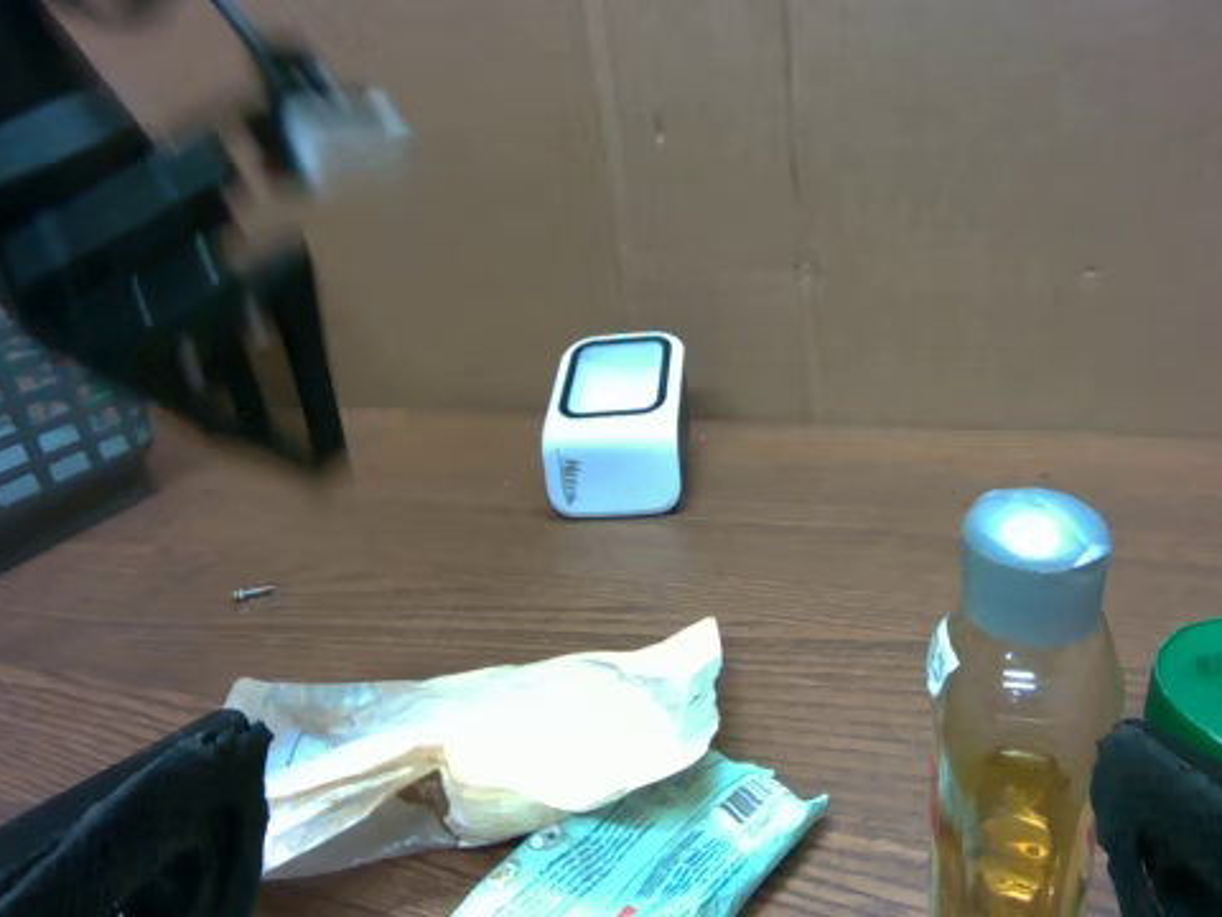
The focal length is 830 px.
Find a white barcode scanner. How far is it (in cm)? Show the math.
Location: (614, 424)
Opposite edges: (546, 424), (686, 424)
Apparent span = 686 - 546 = 140 px
True span ≈ 9.2 cm
Depth = focal length * true span / apparent span = 830 * 9.2 / 140 = 54.5 cm
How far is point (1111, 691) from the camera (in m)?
0.186
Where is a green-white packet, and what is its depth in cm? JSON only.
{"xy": [670, 854], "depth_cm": 27.6}
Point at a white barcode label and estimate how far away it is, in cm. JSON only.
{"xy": [943, 658], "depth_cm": 19.4}
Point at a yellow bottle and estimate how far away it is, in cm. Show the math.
Location: (1027, 689)
Opposite edges: (935, 703), (1121, 703)
Apparent span = 1121 - 935 = 186 px
True span ≈ 4.1 cm
Depth = focal length * true span / apparent span = 830 * 4.1 / 186 = 18.3 cm
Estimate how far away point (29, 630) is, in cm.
49.1
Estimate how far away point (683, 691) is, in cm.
32.1
